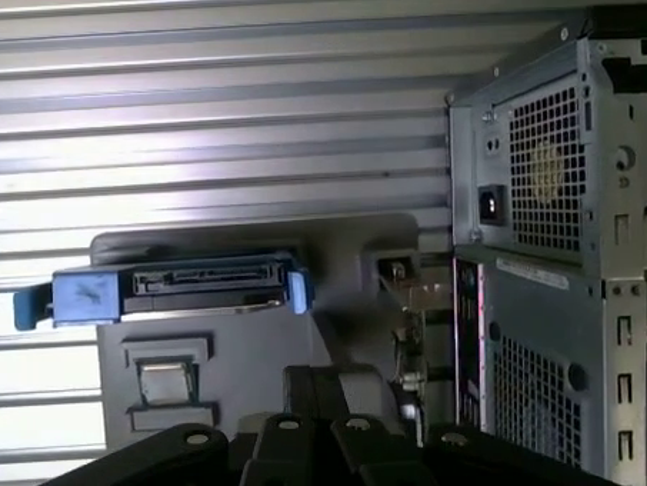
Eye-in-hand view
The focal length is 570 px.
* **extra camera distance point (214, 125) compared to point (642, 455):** 14.2 cm
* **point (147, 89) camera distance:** 36.2 cm
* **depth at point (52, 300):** 22.0 cm
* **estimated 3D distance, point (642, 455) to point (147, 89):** 32.9 cm
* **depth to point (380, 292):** 38.1 cm
